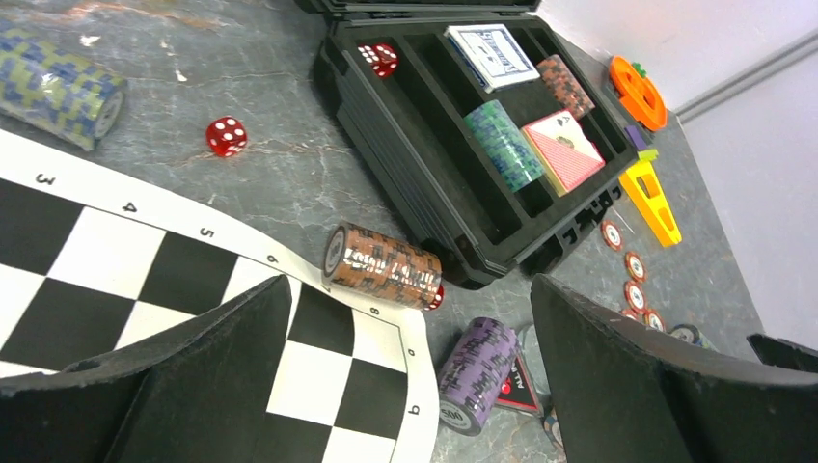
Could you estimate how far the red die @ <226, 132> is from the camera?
The estimated depth of the red die @ <226, 132> from the camera is 24.3 centimeters.

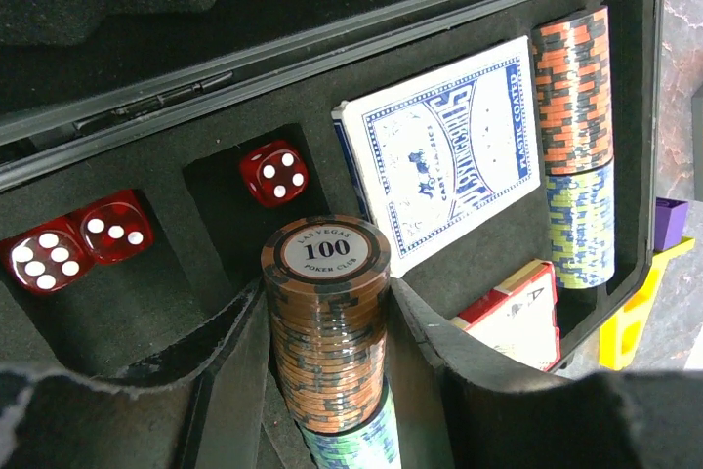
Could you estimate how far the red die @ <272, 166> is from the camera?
The estimated depth of the red die @ <272, 166> from the camera is 13.4 centimeters.

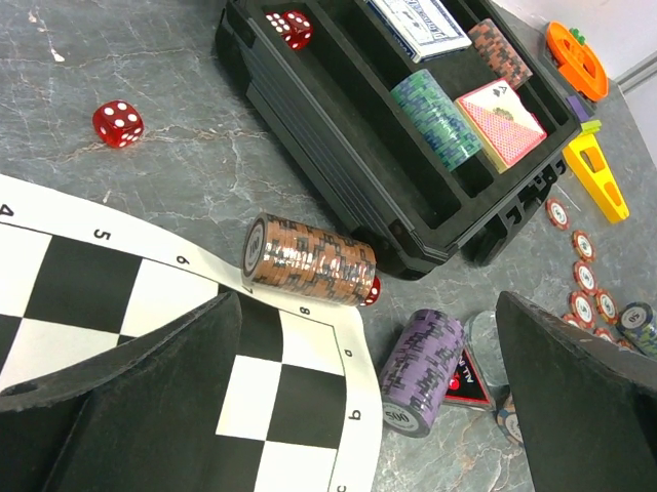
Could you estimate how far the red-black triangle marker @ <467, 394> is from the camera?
The estimated depth of the red-black triangle marker @ <467, 394> from the camera is 30.6 centimeters.

